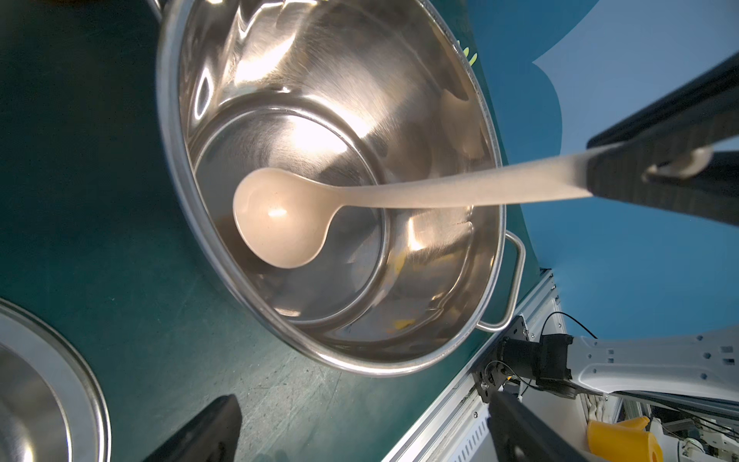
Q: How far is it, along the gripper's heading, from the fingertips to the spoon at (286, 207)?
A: Estimated 14.6 cm.
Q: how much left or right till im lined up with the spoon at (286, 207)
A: 6.7 cm left, approximately.
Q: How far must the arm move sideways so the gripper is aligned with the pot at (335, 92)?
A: Something like 3.3 cm left.
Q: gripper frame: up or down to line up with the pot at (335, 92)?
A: It's up.
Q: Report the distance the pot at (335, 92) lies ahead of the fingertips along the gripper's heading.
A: The pot at (335, 92): 26.2 cm.
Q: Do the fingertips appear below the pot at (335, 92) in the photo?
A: Yes.
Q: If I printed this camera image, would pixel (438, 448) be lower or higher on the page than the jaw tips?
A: In the camera image, pixel (438, 448) appears lower than the jaw tips.
